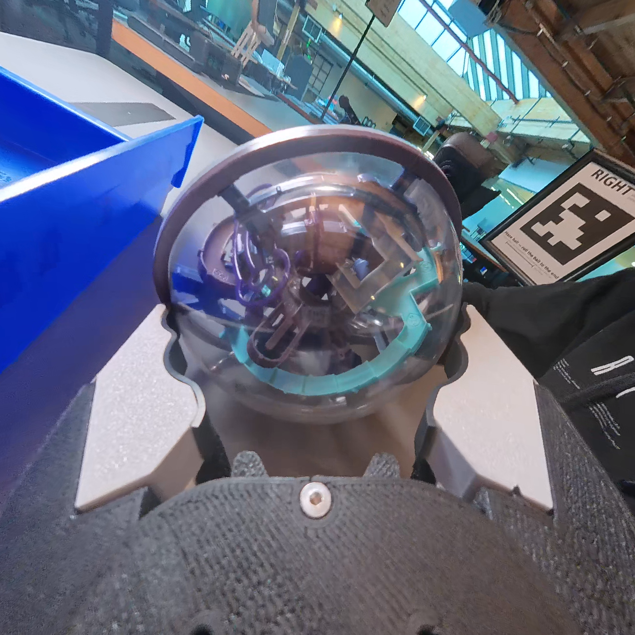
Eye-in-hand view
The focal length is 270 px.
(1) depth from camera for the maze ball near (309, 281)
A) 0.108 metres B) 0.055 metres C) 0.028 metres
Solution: A
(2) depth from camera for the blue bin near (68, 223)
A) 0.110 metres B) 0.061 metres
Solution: A
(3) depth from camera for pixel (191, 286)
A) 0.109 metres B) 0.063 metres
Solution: A
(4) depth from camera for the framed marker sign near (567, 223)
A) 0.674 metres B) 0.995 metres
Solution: A
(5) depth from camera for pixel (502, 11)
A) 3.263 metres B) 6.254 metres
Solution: A
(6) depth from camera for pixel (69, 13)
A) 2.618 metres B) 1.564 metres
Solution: A
